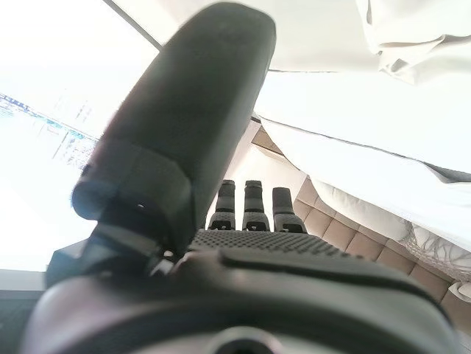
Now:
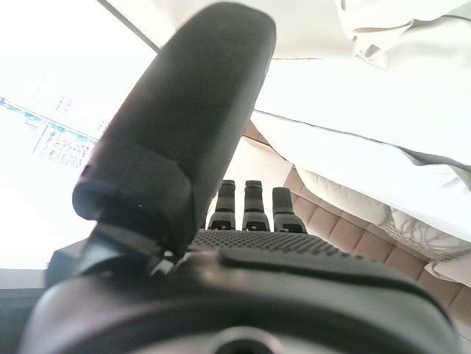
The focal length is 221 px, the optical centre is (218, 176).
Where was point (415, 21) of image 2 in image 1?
[447, 36]
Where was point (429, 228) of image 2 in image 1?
[454, 247]
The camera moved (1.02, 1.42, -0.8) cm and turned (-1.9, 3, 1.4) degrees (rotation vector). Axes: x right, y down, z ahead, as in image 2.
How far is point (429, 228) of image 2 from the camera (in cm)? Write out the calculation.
Match in image 1: (454, 247)
Lens distortion: small
Without the rotation = (454, 247) rotated by (1.9, -3, -1.4) degrees = (430, 230)
Disparity in y = 230 - 228 = 2 px, too small to triangulate
Depth ≈ 124.4 cm
